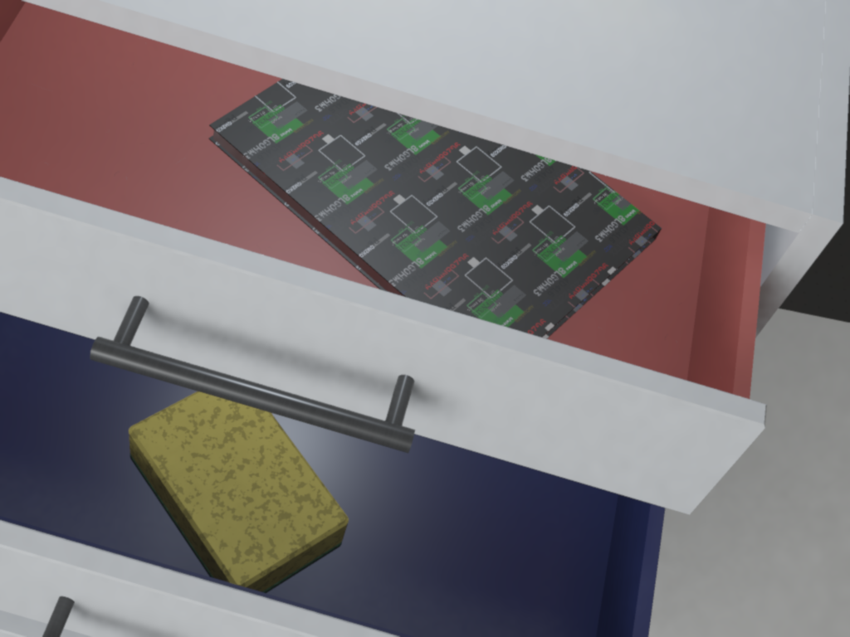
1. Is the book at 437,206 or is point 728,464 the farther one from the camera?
book at 437,206
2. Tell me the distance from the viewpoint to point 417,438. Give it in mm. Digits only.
725
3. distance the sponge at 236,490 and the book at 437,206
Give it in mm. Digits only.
185
